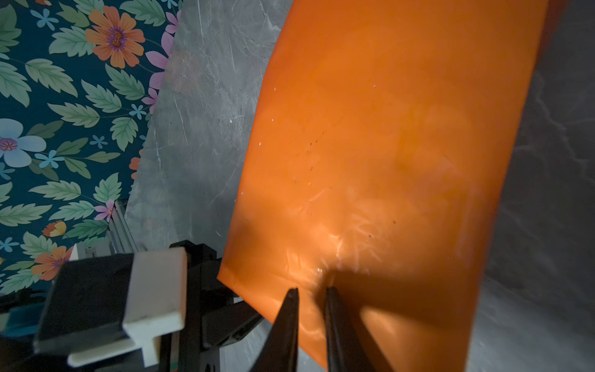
Guess how far the spot at 315,316 is from the lens. Reply in plain English. -> The scene depth at the spot at 315,316 is 9.4 centimetres.
how far away is the spot at 245,329 from the camera in this shot
Reply in plain English. -> From where the picture was taken, the spot at 245,329 is about 16.2 centimetres away.
What's the distance from my viewpoint to the spot at 310,224? Reply in plain English. -> The spot at 310,224 is at a depth of 9.9 centimetres.
